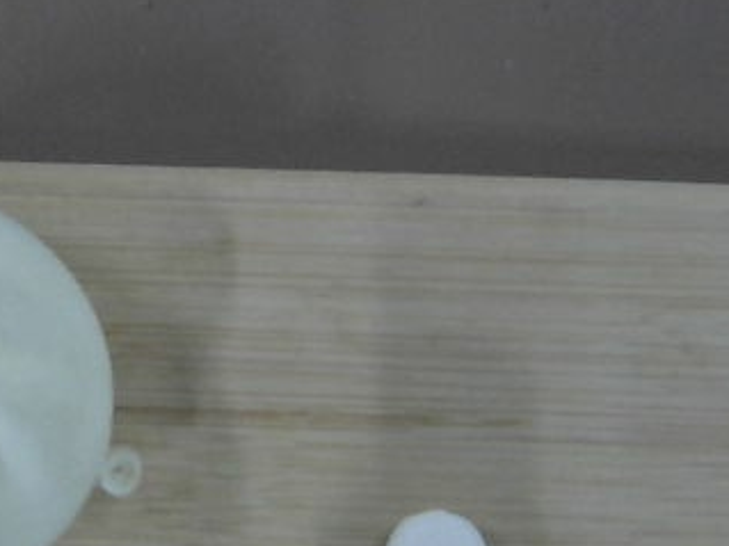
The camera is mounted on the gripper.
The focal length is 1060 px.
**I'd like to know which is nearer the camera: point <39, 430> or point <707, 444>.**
point <39, 430>

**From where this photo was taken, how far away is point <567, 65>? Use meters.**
0.180

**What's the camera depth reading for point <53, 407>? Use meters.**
0.142

